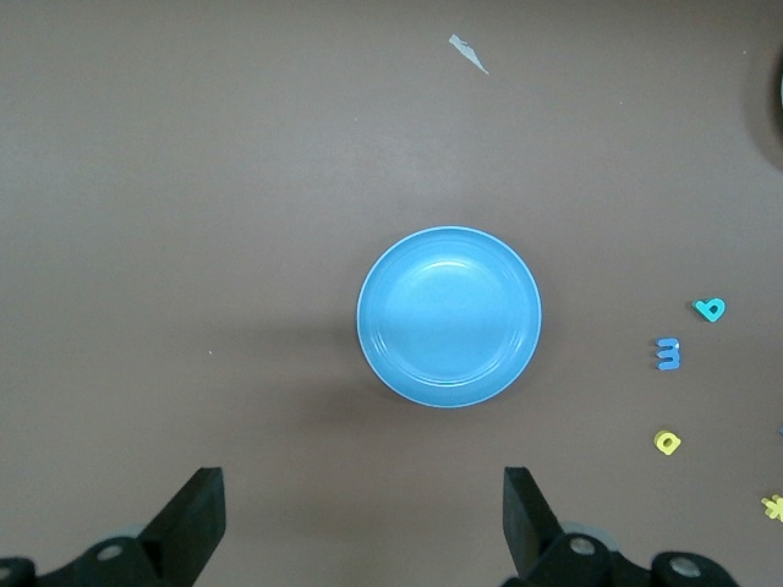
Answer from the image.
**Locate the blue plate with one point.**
(448,316)

